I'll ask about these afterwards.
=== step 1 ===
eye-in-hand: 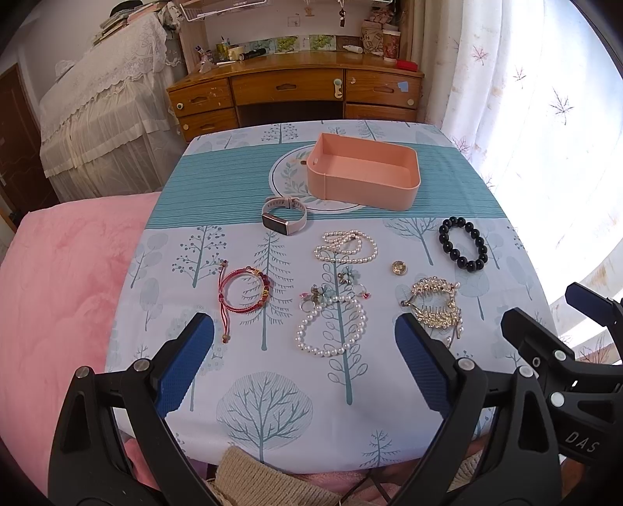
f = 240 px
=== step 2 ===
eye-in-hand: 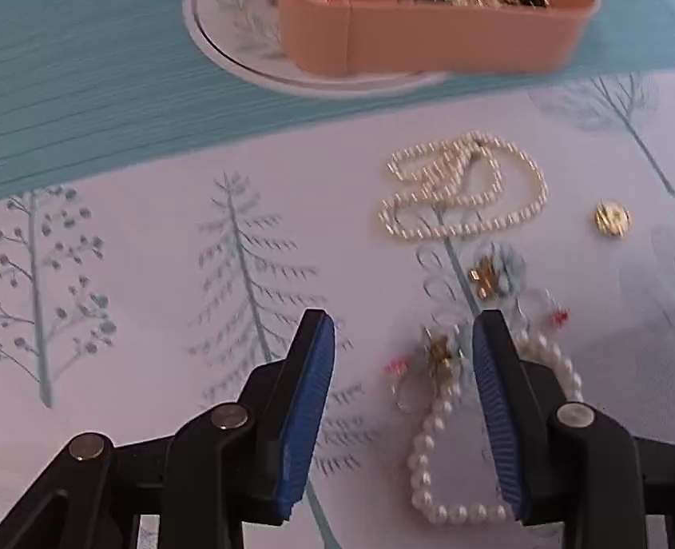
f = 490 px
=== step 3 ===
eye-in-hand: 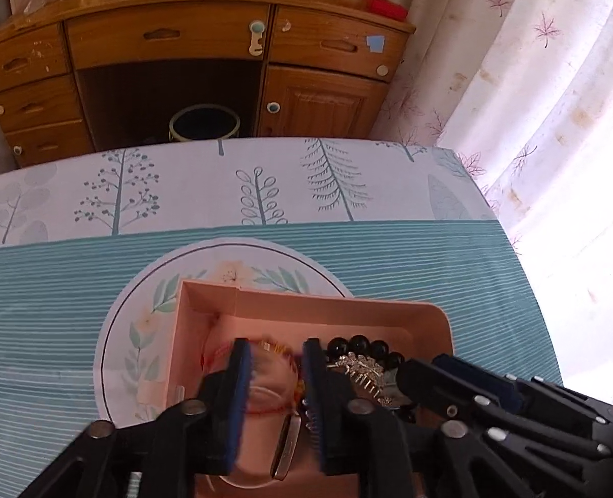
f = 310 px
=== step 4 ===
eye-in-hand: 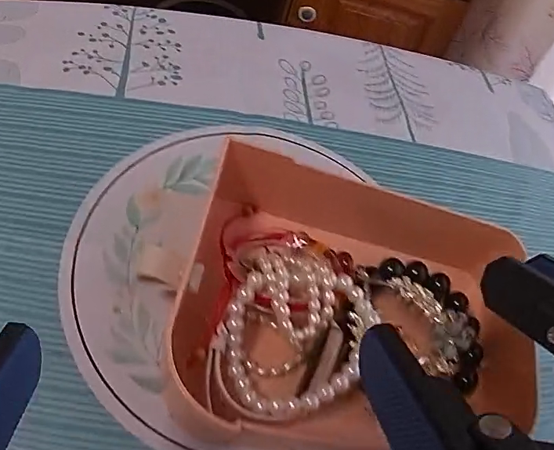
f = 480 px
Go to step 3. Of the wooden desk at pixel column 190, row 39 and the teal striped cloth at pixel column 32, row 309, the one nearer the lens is the teal striped cloth.
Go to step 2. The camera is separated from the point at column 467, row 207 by 21.3cm.
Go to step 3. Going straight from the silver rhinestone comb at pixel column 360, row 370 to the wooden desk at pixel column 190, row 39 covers 73.9cm.
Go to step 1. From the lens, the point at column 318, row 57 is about 90.3cm away.
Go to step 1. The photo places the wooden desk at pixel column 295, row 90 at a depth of 88.2cm.
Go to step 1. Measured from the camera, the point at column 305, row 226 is 34.2cm away.
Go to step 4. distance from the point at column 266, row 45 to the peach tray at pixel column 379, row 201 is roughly 18.3cm
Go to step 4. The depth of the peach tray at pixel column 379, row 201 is 24.8cm.
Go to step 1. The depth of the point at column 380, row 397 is 20.1cm.
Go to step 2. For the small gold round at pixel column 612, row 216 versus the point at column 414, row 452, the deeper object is the small gold round at pixel column 612, row 216.
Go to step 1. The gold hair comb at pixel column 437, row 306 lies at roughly 25.4cm from the camera.
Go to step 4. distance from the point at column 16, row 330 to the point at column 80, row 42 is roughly 27.9cm
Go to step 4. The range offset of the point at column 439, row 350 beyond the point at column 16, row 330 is 13.5cm.
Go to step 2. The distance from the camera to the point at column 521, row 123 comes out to 23.2cm.
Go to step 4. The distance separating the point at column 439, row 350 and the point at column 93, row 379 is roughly 17.0cm.
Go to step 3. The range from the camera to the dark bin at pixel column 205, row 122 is 98.5cm.
